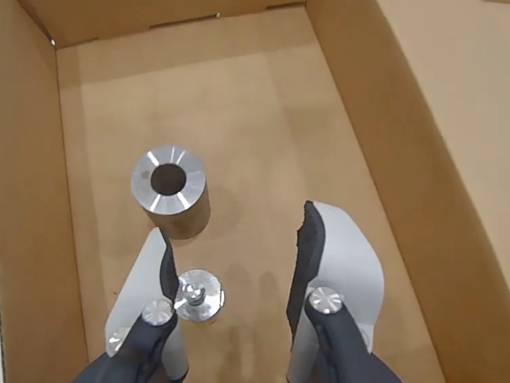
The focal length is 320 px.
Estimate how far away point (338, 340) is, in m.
0.078
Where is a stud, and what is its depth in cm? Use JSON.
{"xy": [197, 294], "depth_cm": 18.0}
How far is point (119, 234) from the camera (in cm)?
20.5
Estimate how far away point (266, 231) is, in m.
0.208
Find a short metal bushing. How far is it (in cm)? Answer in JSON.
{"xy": [170, 191], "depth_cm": 17.4}
